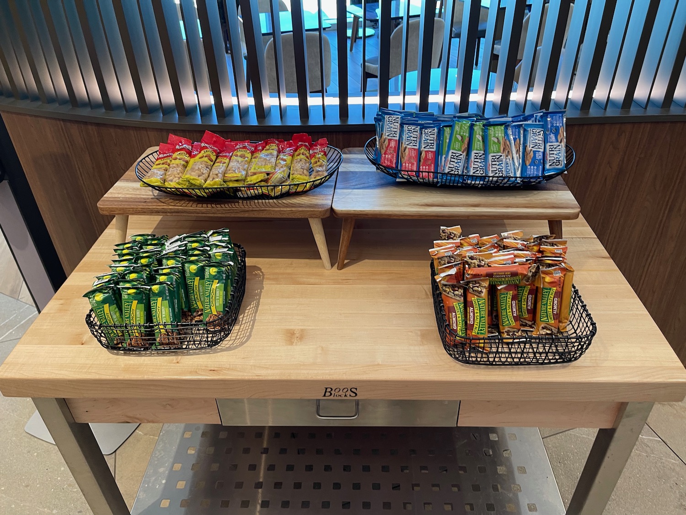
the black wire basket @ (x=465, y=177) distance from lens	1.50 m.
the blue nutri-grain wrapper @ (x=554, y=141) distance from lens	1.51 m.
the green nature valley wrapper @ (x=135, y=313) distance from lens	1.34 m.
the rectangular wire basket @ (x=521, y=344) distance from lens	1.33 m.
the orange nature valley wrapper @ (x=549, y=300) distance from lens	1.32 m.
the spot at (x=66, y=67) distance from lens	1.82 m.
